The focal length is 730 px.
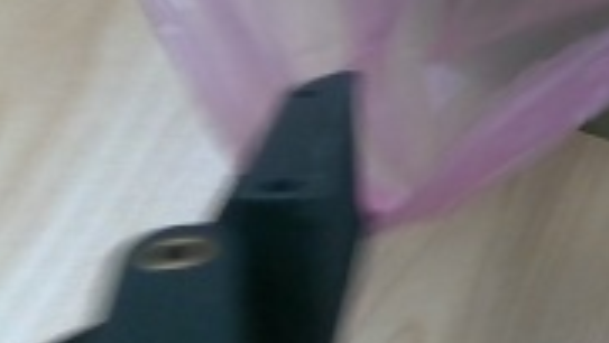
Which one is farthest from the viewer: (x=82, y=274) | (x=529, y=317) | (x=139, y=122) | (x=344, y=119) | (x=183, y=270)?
(x=139, y=122)

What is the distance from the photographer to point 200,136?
20.0 centimetres

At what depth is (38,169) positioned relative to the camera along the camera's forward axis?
0.665 ft

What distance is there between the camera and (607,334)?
6.05 inches

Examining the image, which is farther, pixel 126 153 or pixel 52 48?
pixel 52 48

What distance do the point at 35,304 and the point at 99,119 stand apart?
0.170 feet

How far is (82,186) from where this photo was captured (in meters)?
0.20

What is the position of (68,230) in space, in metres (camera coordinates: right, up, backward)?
(-0.056, -0.014, -0.192)

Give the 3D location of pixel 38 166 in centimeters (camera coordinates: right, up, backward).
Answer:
(-6.7, 0.2, -20.3)

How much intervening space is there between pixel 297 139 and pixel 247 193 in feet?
0.04

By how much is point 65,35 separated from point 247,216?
16.8cm

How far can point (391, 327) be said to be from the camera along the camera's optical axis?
164mm

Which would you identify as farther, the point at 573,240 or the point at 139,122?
the point at 139,122

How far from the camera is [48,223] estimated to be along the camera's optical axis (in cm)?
19.4

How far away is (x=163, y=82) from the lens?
212mm

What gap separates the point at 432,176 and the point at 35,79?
0.12 m

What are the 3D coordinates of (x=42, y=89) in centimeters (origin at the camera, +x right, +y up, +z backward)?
(-7.1, 2.3, -21.7)

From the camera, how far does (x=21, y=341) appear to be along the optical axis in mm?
178

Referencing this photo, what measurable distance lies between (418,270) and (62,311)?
0.08 m

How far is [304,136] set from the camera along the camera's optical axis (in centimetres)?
9.0

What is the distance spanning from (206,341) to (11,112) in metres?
0.17

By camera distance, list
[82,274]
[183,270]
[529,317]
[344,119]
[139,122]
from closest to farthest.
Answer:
[183,270] < [344,119] < [529,317] < [82,274] < [139,122]
